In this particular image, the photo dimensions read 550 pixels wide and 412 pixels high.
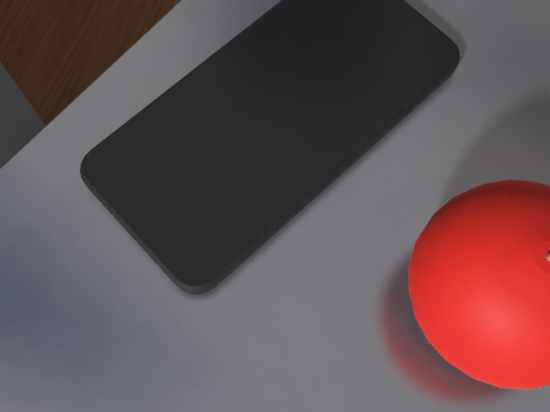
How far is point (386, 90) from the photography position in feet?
0.86

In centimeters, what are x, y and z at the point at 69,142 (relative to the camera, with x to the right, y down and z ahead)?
(-8.1, -2.5, 26.3)

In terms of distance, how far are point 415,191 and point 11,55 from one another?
91.9 centimetres

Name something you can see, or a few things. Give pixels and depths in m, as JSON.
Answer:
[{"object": "phone", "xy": [264, 130], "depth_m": 0.256}]

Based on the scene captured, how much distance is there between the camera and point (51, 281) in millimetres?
244

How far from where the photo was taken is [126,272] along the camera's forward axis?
0.24 m

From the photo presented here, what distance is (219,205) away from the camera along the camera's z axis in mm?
245

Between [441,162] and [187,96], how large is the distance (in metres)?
0.10

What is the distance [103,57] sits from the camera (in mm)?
1018

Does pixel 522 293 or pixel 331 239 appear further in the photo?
pixel 331 239

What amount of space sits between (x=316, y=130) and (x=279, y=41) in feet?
0.14

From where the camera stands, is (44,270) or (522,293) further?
(44,270)

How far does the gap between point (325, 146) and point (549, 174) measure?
89 millimetres

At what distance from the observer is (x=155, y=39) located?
279 millimetres

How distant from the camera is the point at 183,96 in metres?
0.26

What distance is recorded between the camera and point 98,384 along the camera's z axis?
23.1 cm

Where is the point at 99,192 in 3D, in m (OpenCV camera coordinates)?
(-0.065, -0.005, 0.247)

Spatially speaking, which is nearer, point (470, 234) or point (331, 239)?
point (470, 234)
